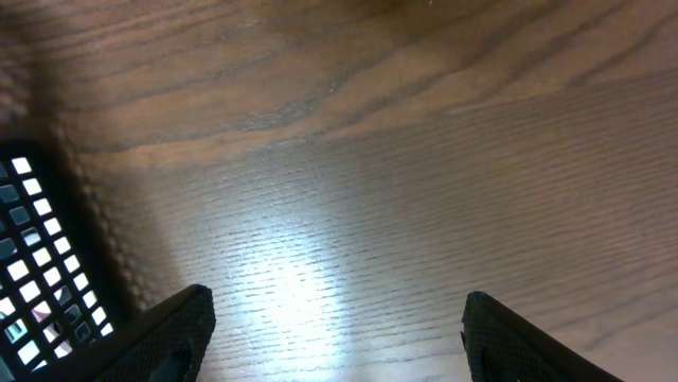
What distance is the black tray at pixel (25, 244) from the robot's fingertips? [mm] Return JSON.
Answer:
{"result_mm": 180}
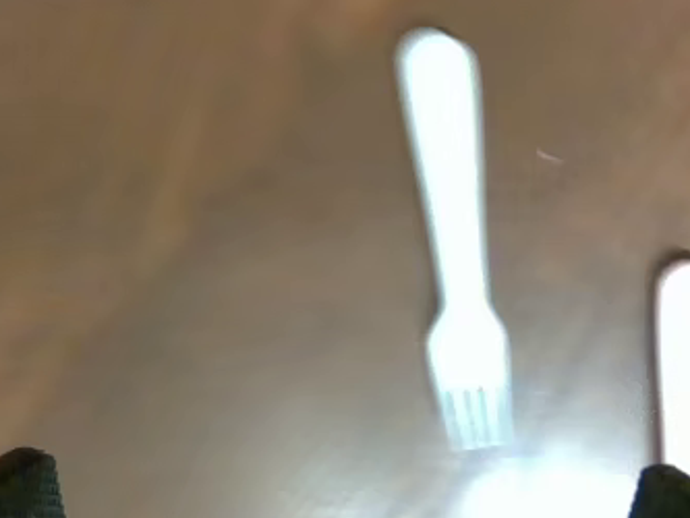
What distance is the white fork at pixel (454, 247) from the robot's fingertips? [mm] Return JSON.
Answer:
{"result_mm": 184}
